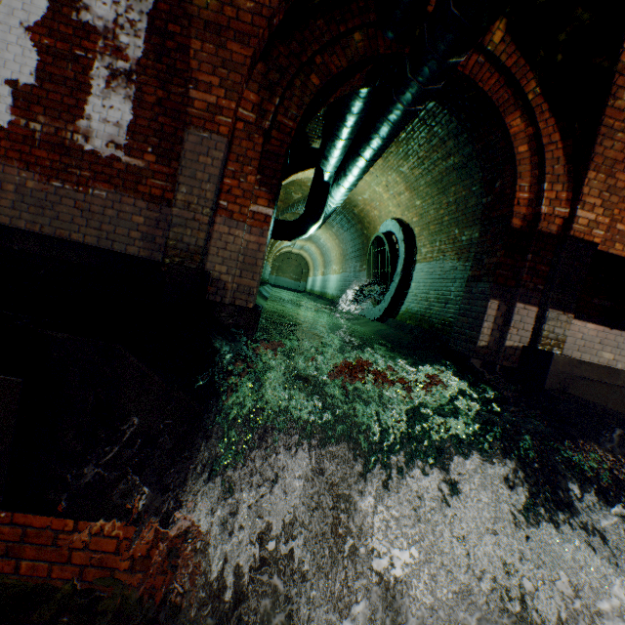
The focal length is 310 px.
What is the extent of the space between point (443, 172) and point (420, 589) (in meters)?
7.16

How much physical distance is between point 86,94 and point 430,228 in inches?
283

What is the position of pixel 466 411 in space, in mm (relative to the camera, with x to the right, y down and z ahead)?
(1614, 1040, 3279)

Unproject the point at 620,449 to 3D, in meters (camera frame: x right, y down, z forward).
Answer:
(2.59, 1.15, 2.63)

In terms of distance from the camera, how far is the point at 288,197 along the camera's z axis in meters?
12.8

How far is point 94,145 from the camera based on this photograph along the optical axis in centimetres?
361

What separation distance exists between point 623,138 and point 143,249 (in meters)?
6.07

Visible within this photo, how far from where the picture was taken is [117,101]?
11.8ft

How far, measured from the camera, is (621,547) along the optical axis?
213 cm

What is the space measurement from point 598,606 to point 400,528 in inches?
63.4

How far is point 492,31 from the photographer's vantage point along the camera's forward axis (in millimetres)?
3877

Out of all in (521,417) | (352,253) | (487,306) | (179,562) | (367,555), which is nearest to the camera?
(179,562)

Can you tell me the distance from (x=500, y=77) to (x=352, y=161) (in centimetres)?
334

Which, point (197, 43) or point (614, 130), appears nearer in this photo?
point (197, 43)

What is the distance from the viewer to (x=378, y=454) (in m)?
2.56

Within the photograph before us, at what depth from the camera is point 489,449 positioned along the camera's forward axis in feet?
9.25

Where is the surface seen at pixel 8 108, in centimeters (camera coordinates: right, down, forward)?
(-338, -226, 347)

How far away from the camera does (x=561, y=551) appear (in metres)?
2.08

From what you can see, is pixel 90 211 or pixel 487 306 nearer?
pixel 90 211

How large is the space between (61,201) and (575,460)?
5704mm

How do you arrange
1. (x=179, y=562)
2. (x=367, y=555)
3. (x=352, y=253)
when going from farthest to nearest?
(x=352, y=253), (x=367, y=555), (x=179, y=562)

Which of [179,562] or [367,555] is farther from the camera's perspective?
[367,555]

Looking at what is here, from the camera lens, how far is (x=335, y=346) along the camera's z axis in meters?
6.29
